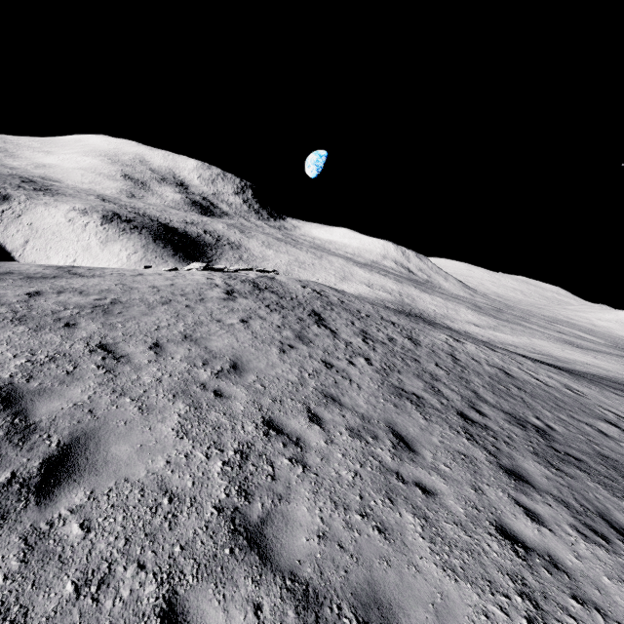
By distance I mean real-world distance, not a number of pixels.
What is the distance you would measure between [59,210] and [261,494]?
302ft

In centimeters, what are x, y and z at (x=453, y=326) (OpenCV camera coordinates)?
(3163, 315, 6956)

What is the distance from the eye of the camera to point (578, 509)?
6.00 metres

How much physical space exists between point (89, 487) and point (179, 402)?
208 centimetres

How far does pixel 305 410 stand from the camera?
661 centimetres

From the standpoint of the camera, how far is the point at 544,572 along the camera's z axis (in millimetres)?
4312

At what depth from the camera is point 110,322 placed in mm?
8070

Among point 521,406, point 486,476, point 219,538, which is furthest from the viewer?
point 521,406

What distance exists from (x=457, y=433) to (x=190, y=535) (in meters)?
6.47

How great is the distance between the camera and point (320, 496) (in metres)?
4.48

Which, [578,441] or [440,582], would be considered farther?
[578,441]

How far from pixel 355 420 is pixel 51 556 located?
5.17 metres

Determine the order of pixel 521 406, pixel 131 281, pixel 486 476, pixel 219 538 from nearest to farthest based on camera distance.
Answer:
pixel 219 538 < pixel 486 476 < pixel 521 406 < pixel 131 281

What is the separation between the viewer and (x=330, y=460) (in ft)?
17.4

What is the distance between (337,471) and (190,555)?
2507 mm

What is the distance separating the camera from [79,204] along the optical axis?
79.9 meters

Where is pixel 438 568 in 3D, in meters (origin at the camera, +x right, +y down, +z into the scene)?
(1.58, 3.21, 3.90)

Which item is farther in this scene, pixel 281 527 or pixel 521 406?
pixel 521 406

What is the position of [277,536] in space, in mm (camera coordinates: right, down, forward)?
(-411, 2669, 3705)

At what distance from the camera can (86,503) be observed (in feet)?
11.3

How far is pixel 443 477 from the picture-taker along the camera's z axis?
5754mm

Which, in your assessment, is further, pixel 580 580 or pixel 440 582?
pixel 580 580

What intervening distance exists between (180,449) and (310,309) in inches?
486
